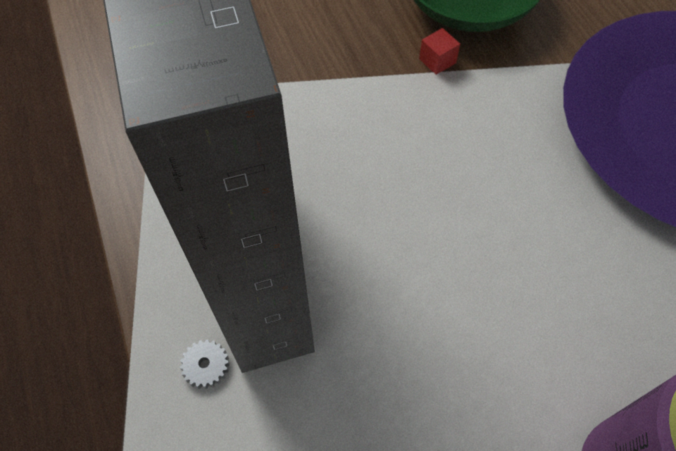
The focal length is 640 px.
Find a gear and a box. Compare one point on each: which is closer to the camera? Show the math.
Gear: at (209, 372), depth ≈ 46.9 cm
Box: at (217, 163), depth ≈ 25.3 cm
Depths: 25.3 < 46.9
Answer: box
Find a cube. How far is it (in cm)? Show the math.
Position in the image: (439, 51)
Edges: (425, 38), (453, 64)
Size in the image = √((453 − 425)² + (64 − 38)²) = 38 px
Real size ≈ 3.7 cm
Depth = focal length × real size ÷ size in the image = 640 × 3.7 ÷ 38 = 62.3 cm
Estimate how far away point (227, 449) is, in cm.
44.9
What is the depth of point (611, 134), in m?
0.568
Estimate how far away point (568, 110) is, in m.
0.568
